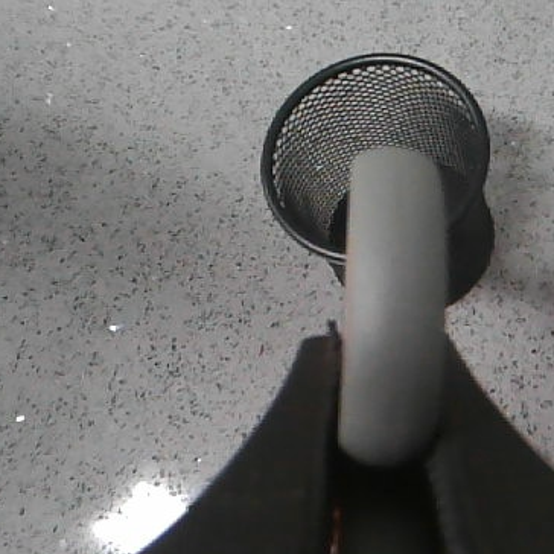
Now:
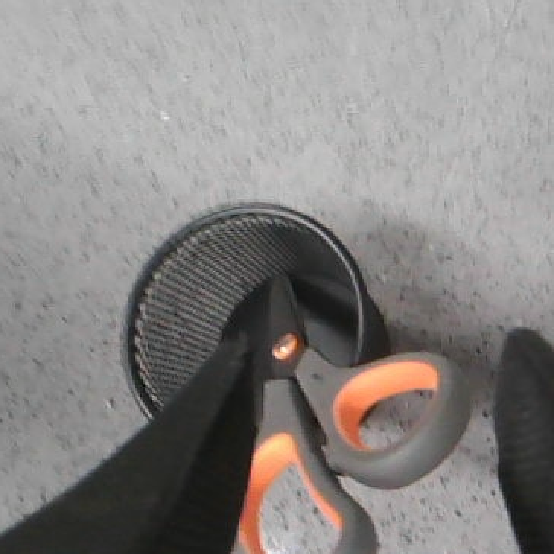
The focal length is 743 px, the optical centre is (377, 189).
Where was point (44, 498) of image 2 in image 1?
[174, 349]
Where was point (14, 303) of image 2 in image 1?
[151, 184]
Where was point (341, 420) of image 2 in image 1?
moved
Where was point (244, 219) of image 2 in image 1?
[378, 59]
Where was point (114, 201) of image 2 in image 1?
[243, 98]
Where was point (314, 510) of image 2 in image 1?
hidden
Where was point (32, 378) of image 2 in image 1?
[166, 245]
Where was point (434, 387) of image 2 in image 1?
moved
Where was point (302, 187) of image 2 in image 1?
hidden
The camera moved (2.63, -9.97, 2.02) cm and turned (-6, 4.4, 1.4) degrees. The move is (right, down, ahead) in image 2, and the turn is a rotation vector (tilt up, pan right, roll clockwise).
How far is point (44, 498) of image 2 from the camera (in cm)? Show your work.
Match in image 1: (174, 349)
Lens distortion: small
With the camera's turn undone = (174, 349) rotated by (6, -4.4, -1.4) degrees = (118, 278)
Shift in y = 278 - 498 = -220 px
Pixels from centre = 278 - 189 = 89 px
Depth = (focal length * move down - pixels from centre * move ahead) / shift = (743 * (-9.97) - 89 * 2.02) / (-220) = (-7407.71 - 179.78) / (-220) = -7587.49 / (-220) = 34.5 cm
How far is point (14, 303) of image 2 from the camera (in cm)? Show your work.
Match in image 1: (151, 184)
Lens distortion: small
With the camera's turn undone = (151, 184) rotated by (6, -4.4, -1.4) degrees = (84, 111)
Shift in y = 111 - 303 = -192 px
Pixels from centre = 111 - 189 = -78 px
Depth = (focal length * move down - pixels from centre * move ahead) / shift = (743 * (-9.97) - (-78) * 2.02) / (-192) = (-7407.71 - (-157.56)) / (-192) = -7250.15 / (-192) = 37.8 cm
